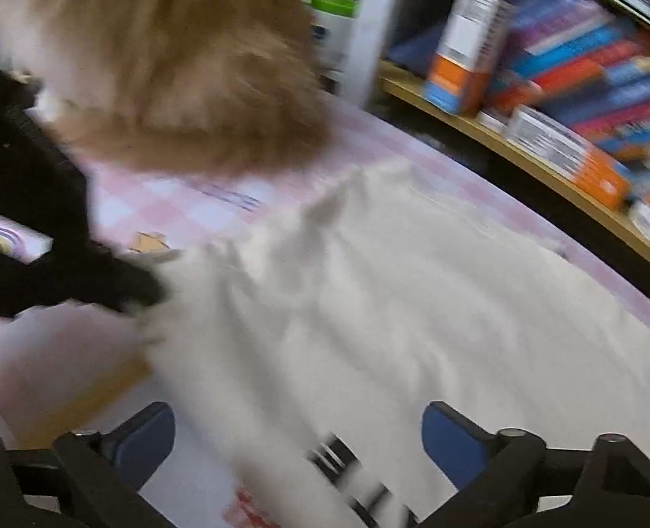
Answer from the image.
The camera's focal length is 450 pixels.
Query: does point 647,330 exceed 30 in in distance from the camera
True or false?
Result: False.
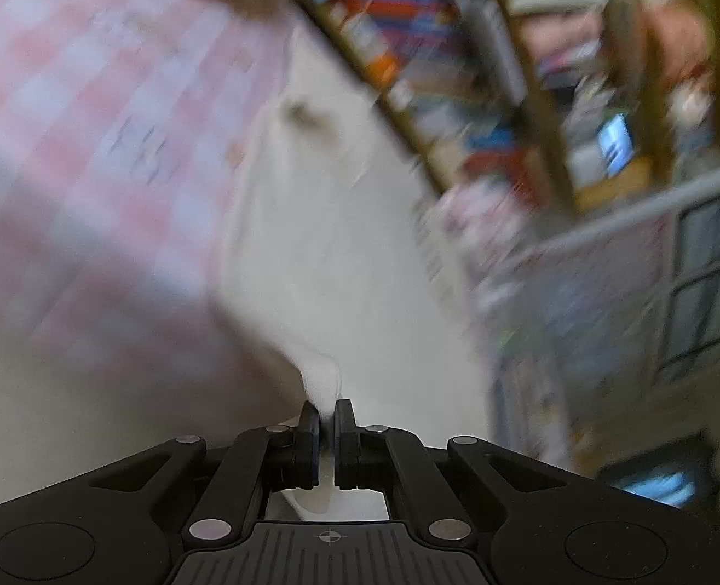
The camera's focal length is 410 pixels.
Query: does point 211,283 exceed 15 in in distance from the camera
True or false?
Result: False.
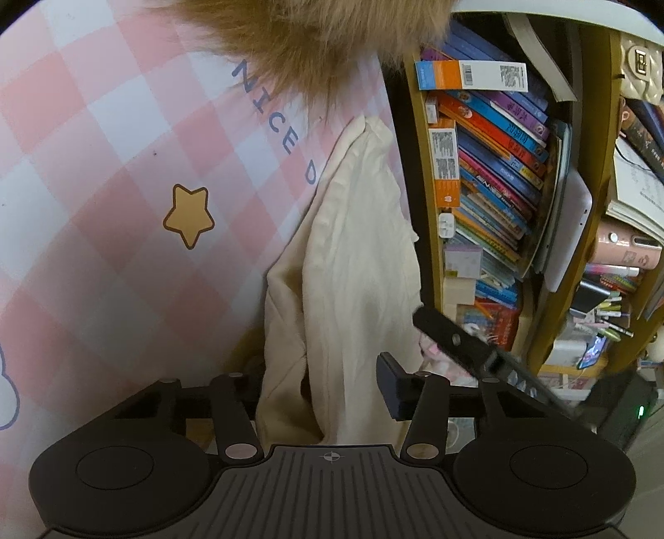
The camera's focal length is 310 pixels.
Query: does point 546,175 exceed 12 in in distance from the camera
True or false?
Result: True.
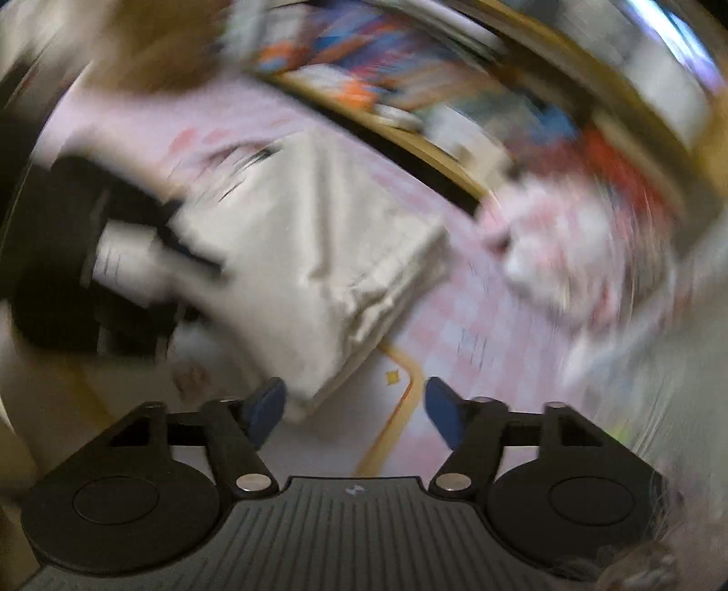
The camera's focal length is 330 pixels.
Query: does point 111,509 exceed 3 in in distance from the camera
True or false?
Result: False.
